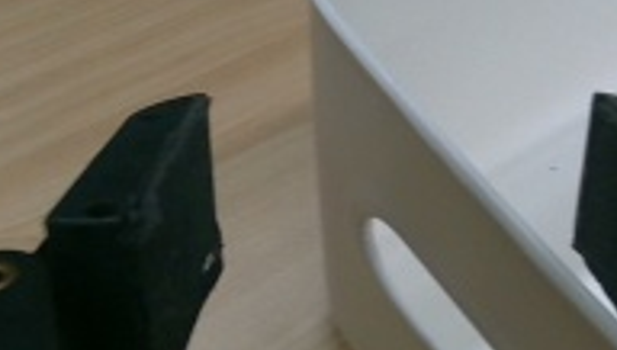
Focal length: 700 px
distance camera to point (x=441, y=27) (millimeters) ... 219
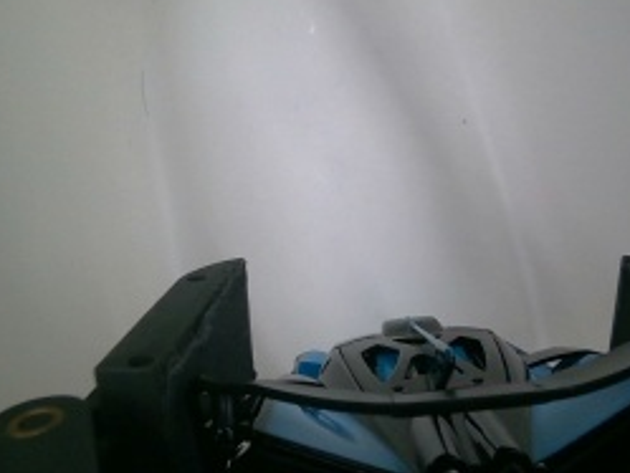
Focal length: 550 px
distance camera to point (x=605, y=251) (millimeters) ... 240
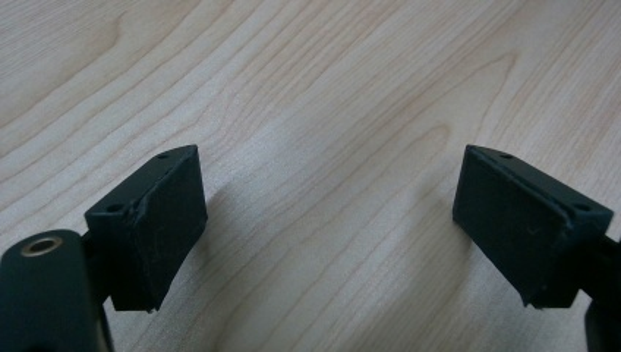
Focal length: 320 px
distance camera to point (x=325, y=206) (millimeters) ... 107
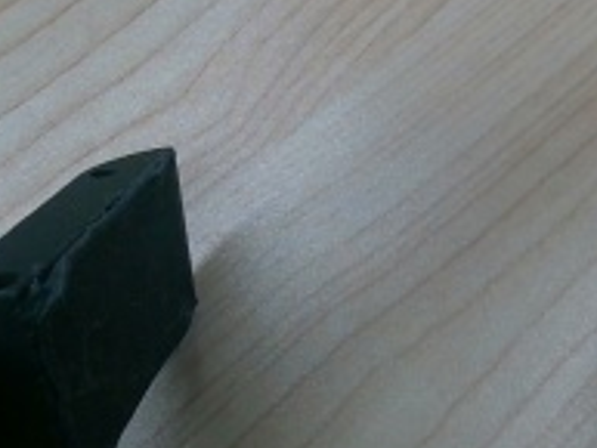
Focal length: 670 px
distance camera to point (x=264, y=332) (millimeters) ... 106
